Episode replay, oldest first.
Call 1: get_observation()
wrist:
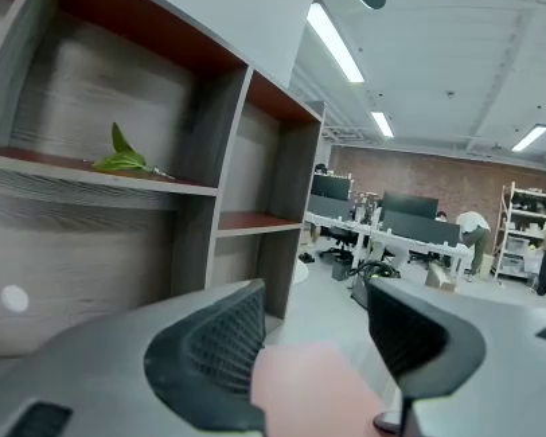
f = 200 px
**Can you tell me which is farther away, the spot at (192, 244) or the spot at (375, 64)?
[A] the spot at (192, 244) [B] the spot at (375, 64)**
B

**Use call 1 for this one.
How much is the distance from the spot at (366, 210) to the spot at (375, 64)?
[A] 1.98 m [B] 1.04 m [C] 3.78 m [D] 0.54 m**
A

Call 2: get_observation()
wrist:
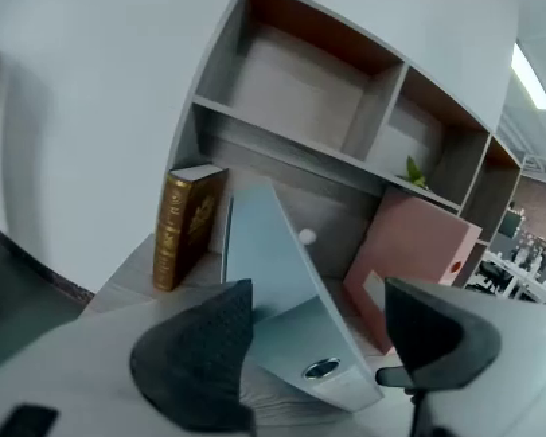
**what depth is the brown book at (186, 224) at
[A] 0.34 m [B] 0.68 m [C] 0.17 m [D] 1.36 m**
A

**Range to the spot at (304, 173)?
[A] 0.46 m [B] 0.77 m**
A

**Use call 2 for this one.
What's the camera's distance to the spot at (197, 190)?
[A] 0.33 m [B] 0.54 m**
A

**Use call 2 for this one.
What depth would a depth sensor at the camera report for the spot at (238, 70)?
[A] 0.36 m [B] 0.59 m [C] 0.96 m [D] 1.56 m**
A

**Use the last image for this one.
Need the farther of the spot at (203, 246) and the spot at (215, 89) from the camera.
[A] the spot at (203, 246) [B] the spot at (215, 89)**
A

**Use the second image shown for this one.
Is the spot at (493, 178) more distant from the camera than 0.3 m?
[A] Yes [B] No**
A

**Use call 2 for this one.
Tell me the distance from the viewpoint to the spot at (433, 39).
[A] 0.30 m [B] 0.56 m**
A

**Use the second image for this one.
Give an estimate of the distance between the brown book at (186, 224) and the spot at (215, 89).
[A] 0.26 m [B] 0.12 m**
A

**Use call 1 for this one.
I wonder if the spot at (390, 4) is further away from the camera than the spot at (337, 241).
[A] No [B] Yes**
A

